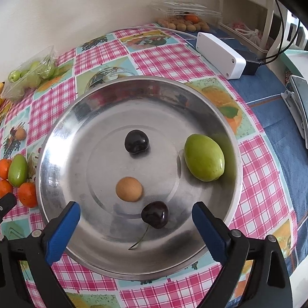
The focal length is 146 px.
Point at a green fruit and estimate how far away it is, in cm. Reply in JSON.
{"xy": [204, 157], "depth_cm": 12.3}
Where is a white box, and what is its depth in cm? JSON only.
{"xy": [221, 56], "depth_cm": 16.7}
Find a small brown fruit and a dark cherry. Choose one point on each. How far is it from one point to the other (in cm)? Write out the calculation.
Small brown fruit: at (129, 189), depth ~ 14.1 cm
Dark cherry: at (136, 141), depth ~ 15.5 cm
Offset across the image ~ 4.9 cm
Depth offset = 15.5 - 14.1 = 1.4 cm
Distance = sqrt(offset across the image**2 + depth offset**2) = sqrt(4.9**2 + 1.4**2) = 5.1 cm
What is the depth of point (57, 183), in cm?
17.0
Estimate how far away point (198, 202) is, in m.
0.101
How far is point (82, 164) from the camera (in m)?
0.183
